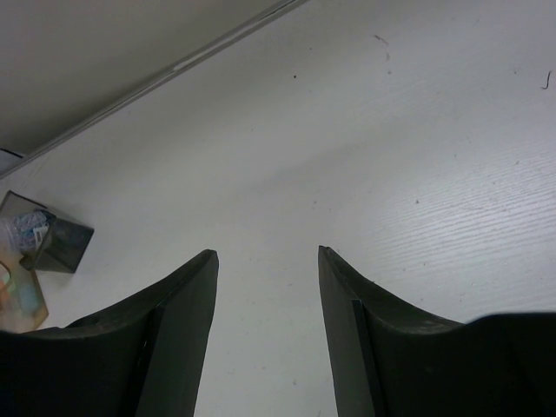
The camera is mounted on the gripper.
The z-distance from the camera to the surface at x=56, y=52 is 0.533m.
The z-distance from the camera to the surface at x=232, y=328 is 0.360m.
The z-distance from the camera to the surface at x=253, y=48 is 0.481m.
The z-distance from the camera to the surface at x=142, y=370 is 0.068m.
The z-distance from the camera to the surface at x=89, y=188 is 0.553m.
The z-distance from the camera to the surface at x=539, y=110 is 0.295m.
